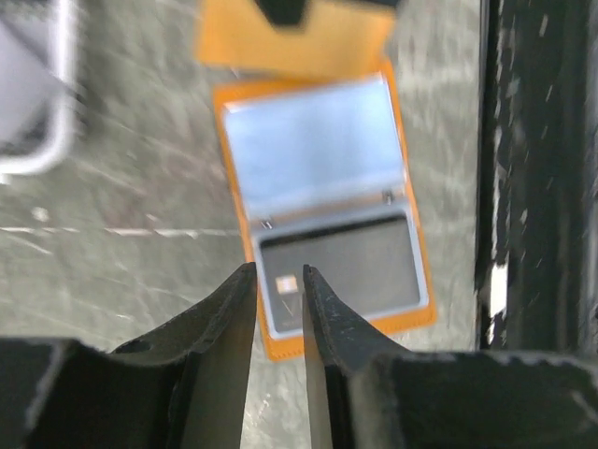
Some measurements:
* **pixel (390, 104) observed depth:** 23 centimeters
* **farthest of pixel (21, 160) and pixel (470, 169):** pixel (470, 169)
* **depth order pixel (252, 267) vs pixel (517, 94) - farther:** pixel (517, 94)
